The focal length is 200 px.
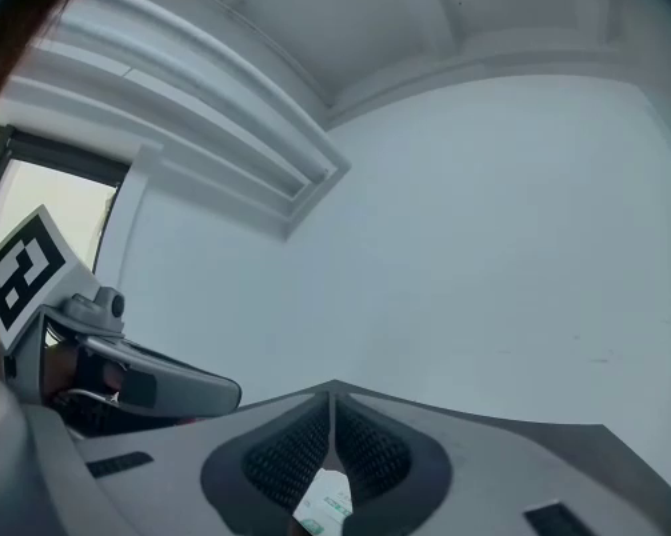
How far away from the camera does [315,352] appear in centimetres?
108.4

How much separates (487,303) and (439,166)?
2.421 feet

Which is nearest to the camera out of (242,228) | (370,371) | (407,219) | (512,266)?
(512,266)

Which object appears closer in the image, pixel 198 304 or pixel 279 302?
pixel 198 304

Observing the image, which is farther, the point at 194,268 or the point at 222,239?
the point at 222,239

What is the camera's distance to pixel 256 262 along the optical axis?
4.325 ft

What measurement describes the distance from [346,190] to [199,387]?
136.3cm

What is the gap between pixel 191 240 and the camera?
984 millimetres

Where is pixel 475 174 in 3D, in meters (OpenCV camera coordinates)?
(0.685, -0.478, 0.859)

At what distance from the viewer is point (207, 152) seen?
1.075 m

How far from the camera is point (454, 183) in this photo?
2.992ft

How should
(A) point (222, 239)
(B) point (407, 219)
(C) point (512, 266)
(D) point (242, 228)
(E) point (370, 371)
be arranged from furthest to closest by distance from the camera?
1. (D) point (242, 228)
2. (A) point (222, 239)
3. (B) point (407, 219)
4. (E) point (370, 371)
5. (C) point (512, 266)

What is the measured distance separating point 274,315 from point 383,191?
107.9 centimetres

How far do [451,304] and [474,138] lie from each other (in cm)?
91.3

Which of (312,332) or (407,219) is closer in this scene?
(407,219)

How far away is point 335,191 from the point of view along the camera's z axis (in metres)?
1.366

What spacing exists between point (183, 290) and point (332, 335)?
0.852 meters

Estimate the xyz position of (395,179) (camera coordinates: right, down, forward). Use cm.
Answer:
(34.4, -51.4, 111.5)

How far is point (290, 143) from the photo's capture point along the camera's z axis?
3.926ft

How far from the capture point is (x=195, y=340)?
91.2 centimetres

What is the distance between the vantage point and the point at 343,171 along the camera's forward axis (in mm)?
1374

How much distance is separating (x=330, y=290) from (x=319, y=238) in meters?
0.374

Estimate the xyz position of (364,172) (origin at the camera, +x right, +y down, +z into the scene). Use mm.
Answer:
(190, -619, 1264)
